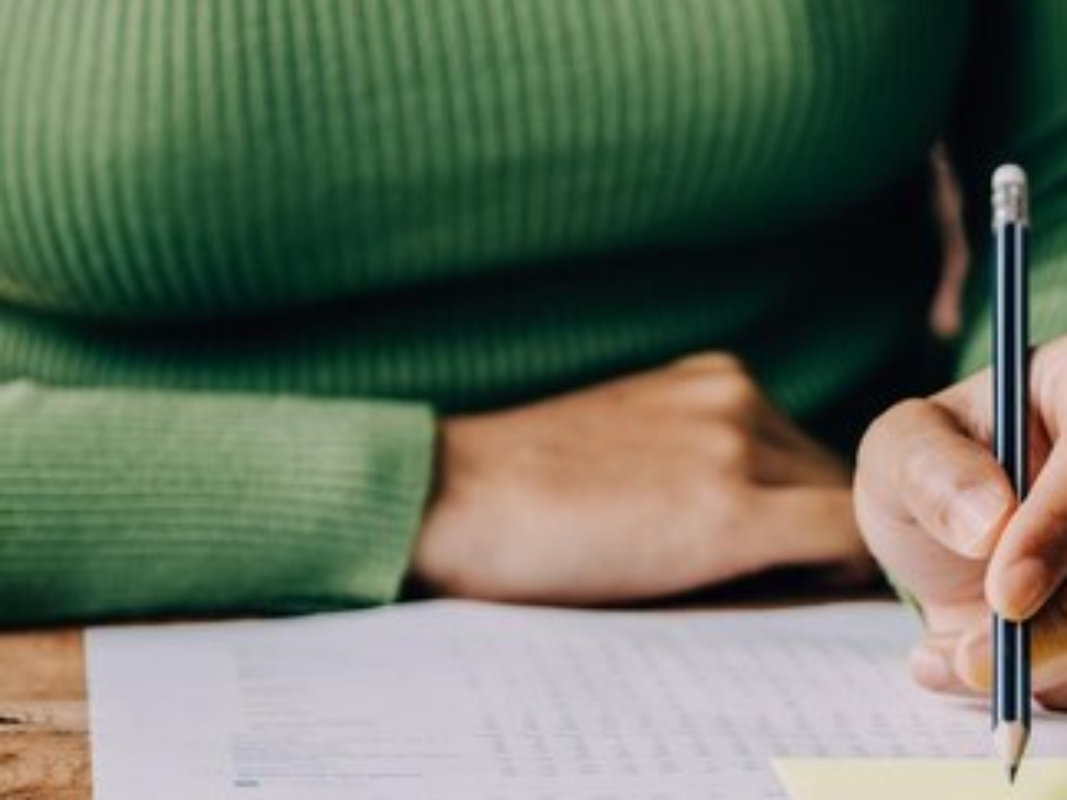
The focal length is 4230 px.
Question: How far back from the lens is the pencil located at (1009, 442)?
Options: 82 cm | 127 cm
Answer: 82 cm

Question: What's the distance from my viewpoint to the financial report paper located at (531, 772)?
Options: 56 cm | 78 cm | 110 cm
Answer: 78 cm

